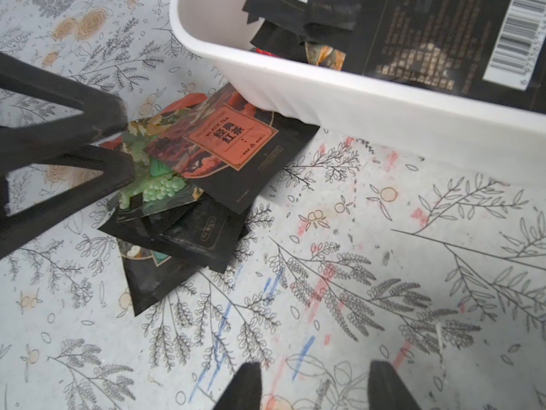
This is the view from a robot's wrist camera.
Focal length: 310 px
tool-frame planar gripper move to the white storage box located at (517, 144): 0.07 m right, 0.06 m up
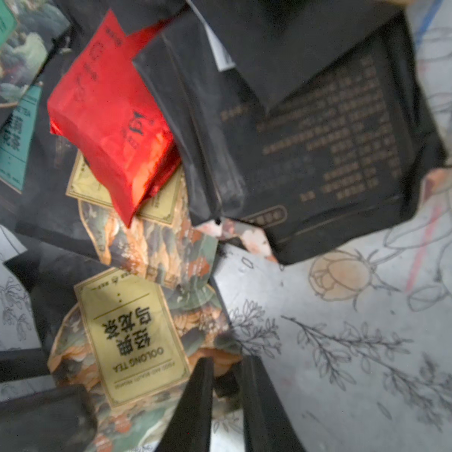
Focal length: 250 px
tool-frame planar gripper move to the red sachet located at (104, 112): 0.04 m left, 0.08 m up
